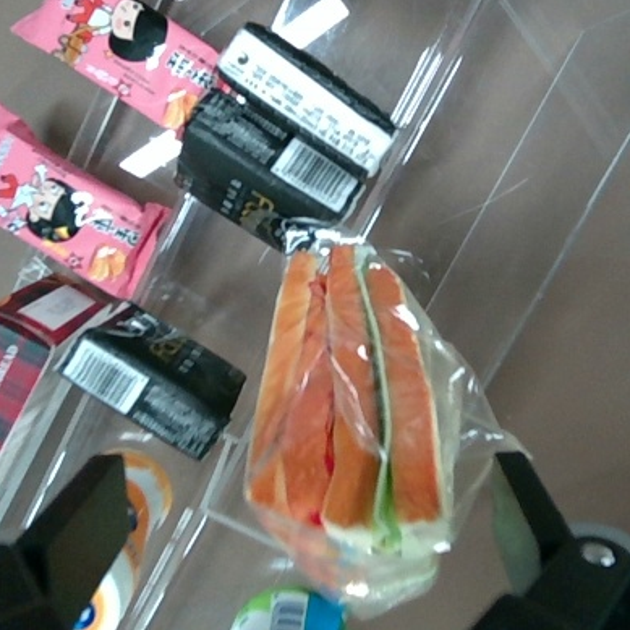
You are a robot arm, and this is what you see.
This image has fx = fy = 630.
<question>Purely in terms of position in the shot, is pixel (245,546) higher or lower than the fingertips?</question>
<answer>lower</answer>
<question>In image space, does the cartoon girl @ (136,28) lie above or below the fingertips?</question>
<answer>above</answer>
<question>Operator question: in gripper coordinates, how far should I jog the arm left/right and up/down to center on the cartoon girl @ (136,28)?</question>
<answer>10.0 centimeters left, 14.1 centimeters up</answer>
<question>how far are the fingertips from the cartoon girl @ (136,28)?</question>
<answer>24.7 centimeters</answer>
